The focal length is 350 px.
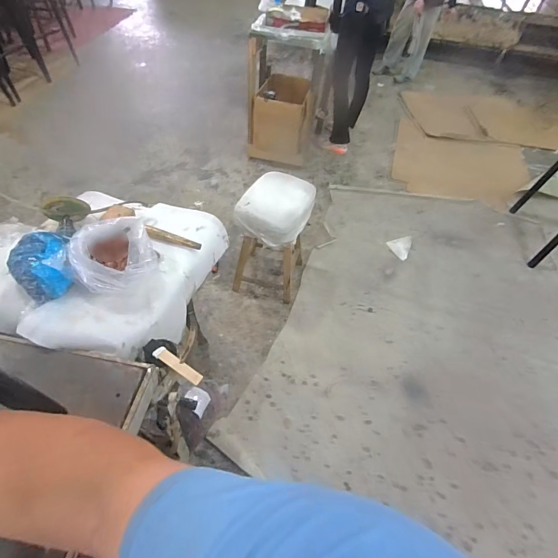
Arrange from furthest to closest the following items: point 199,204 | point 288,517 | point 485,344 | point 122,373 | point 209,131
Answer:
point 209,131, point 199,204, point 485,344, point 122,373, point 288,517

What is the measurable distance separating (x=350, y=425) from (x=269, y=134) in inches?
68.60

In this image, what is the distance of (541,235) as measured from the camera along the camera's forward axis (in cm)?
216.4

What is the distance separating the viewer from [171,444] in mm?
1028

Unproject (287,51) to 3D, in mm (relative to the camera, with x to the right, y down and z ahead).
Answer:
(54, -1544, 2231)

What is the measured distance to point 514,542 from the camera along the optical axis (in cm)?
124.0

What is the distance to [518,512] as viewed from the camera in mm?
1305

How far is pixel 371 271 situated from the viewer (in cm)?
192.4

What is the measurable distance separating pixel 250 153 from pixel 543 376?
2.037 metres

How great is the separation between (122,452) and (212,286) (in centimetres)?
140.0

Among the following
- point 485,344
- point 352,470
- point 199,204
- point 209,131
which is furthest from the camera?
point 209,131

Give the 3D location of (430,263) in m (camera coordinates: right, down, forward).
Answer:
(0.846, -0.104, 1.999)

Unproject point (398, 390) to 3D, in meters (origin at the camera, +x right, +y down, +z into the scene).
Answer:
(0.487, 0.440, 1.523)

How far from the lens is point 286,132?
7.307 ft

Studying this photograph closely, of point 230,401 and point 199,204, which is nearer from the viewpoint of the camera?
point 230,401

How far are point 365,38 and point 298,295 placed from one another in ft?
5.660

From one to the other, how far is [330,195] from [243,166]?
0.632 m

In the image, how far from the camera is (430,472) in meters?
1.326

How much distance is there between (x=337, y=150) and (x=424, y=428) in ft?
6.148

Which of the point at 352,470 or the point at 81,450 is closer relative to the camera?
the point at 81,450

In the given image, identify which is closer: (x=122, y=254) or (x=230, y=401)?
(x=122, y=254)

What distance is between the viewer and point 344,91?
7.947 feet

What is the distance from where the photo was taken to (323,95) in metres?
2.510
